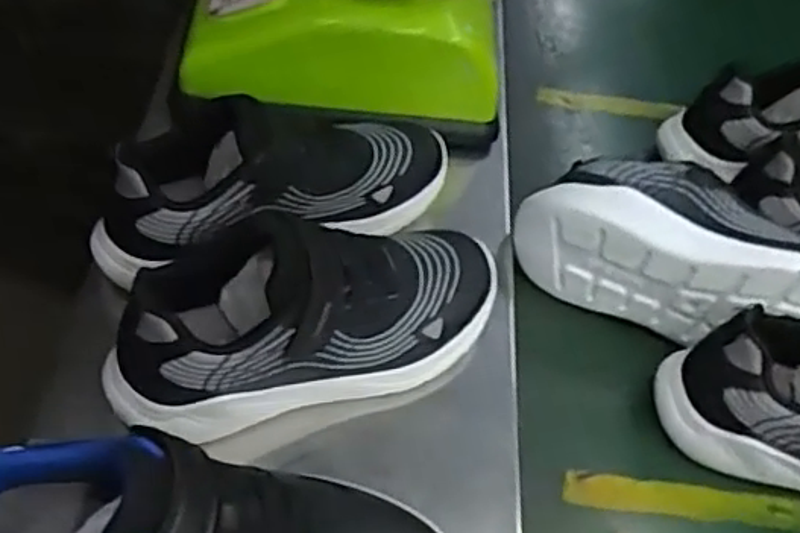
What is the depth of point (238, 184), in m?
0.500
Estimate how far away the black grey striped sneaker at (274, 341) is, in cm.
48.3
